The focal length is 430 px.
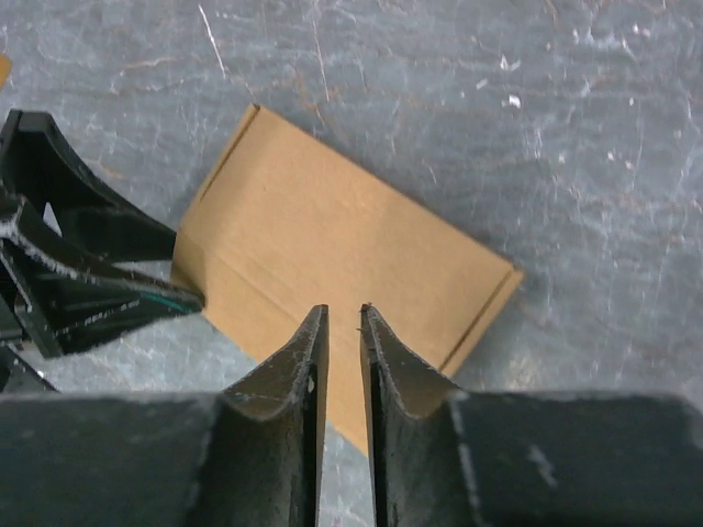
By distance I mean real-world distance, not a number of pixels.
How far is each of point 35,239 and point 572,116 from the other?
11.31 inches

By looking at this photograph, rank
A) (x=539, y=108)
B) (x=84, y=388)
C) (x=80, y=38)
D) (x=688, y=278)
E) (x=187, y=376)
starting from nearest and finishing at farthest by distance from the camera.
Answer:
(x=688, y=278), (x=539, y=108), (x=187, y=376), (x=84, y=388), (x=80, y=38)

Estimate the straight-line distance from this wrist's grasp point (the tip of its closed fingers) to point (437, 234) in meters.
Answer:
0.09

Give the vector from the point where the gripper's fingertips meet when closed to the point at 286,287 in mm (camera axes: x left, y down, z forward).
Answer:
(33, -5, 91)

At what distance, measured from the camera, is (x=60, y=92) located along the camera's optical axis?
0.38 m

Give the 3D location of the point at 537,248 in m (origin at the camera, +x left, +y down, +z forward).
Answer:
(-0.111, -0.009, 0.252)

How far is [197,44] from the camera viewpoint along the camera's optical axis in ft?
1.10

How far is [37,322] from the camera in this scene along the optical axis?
0.21 metres

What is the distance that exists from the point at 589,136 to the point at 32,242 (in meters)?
0.29

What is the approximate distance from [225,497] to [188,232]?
0.24 m

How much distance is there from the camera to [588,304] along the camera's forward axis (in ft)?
0.80

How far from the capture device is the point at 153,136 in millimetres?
342

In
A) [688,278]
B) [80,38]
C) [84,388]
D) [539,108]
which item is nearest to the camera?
[688,278]

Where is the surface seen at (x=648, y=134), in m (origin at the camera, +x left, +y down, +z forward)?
(-0.168, -0.073, 0.239)

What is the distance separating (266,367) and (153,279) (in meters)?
0.18

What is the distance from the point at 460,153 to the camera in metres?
0.27

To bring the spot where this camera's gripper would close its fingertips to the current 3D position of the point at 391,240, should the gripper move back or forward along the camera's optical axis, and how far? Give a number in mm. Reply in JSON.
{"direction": "forward", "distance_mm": 78}

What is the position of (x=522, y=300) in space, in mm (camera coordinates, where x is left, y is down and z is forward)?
(-102, 21, 253)

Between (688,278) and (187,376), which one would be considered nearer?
(688,278)

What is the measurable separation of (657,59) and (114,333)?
34.8cm

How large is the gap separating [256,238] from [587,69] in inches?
8.59

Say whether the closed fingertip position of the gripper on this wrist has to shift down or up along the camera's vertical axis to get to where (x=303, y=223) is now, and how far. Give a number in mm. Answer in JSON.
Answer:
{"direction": "up", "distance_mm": 41}

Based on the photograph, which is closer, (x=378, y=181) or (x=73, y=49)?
(x=378, y=181)

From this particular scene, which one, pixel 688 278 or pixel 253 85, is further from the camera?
pixel 253 85

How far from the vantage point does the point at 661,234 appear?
23.4cm

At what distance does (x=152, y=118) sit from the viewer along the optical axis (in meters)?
0.34

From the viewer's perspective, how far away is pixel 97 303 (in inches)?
9.17
